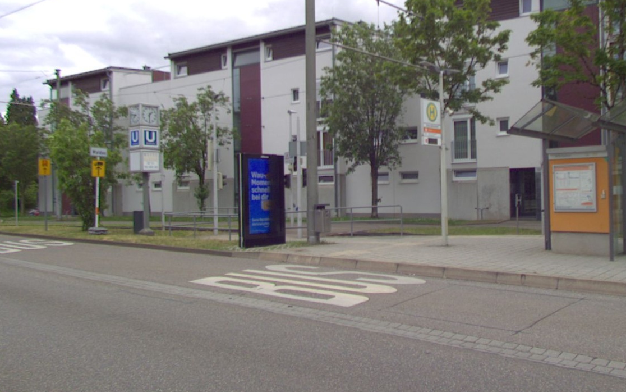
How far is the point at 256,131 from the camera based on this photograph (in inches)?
1381

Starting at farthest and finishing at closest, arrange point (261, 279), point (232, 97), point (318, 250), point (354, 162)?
point (232, 97), point (354, 162), point (318, 250), point (261, 279)

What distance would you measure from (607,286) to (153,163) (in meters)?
16.5

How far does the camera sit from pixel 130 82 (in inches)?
1762

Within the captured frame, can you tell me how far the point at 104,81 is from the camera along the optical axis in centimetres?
4437

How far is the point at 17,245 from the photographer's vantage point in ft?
70.1

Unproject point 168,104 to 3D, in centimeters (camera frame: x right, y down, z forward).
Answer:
(-1013, -631, 4067)

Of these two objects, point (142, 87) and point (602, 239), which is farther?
point (142, 87)

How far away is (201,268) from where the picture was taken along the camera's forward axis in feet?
40.9

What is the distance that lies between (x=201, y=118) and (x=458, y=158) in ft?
60.3

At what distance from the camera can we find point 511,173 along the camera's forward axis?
2668 cm

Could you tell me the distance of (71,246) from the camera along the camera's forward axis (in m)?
19.3

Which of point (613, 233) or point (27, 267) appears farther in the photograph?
point (27, 267)

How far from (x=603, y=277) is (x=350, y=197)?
78.0 feet

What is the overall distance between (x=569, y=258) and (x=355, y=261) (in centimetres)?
401

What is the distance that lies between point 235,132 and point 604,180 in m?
26.3

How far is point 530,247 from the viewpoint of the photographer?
1175cm

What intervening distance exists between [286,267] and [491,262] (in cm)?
430

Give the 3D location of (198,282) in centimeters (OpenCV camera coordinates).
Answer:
(-211, 156, 1073)

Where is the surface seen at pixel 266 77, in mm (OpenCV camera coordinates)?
(-2788, -7050, 34498)

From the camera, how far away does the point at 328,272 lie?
1073 cm

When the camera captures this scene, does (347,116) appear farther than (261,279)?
Yes

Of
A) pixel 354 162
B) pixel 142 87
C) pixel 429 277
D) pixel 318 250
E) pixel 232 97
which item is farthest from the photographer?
pixel 142 87
